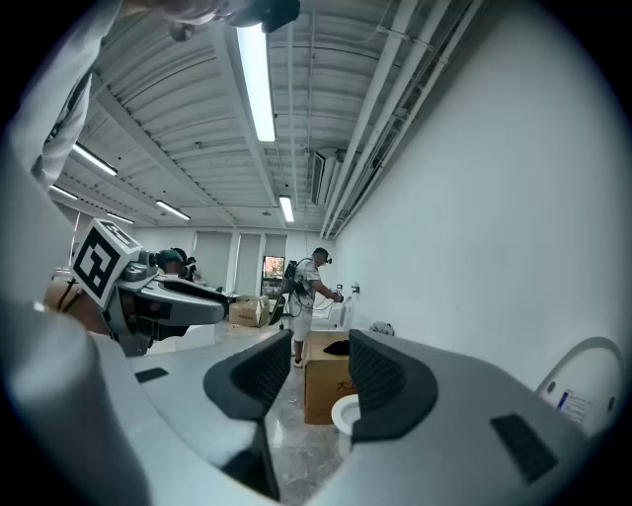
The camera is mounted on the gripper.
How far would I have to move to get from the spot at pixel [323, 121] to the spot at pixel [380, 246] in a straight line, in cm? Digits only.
165.2
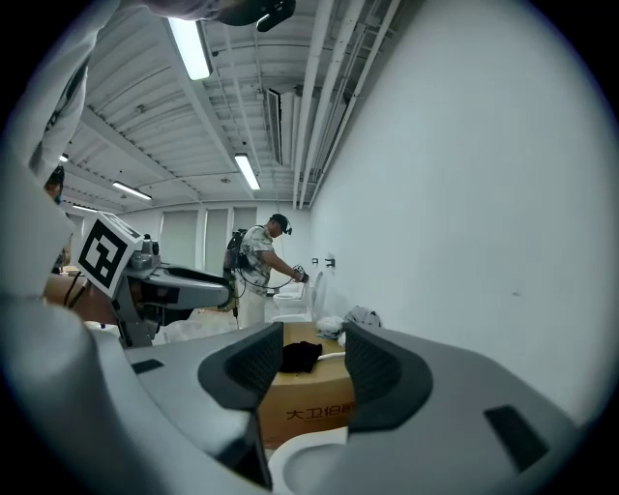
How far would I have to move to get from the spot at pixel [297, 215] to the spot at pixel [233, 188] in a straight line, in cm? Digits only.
183.8
